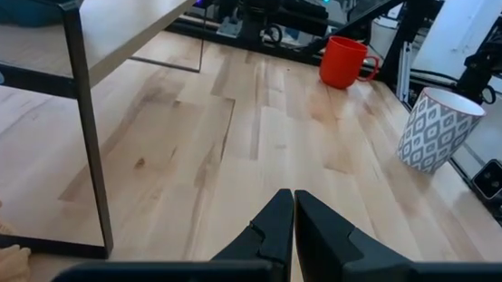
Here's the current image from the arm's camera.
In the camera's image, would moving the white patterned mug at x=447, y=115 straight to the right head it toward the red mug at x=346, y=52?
No
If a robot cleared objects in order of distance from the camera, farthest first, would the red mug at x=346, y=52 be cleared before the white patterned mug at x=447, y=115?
Yes
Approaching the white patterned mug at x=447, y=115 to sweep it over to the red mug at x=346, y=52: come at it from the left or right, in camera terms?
Right
